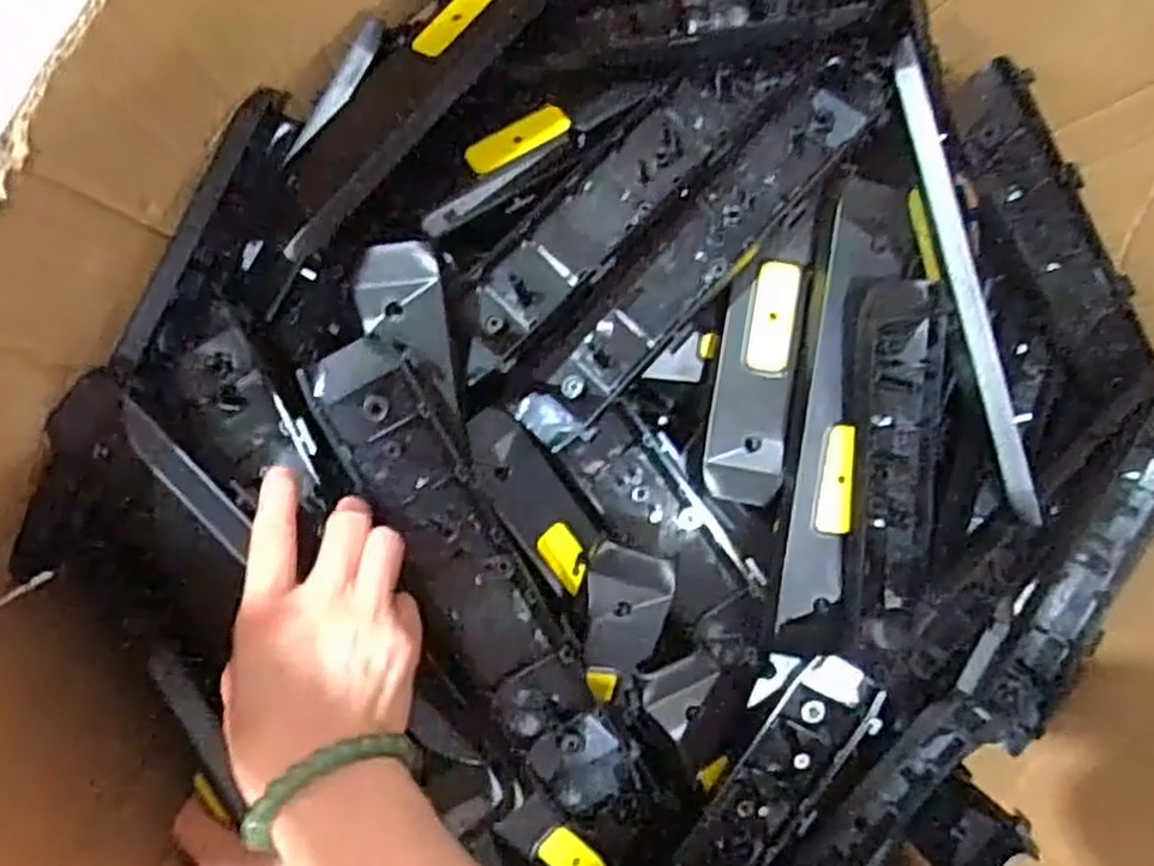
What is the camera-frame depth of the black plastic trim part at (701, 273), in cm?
46.9
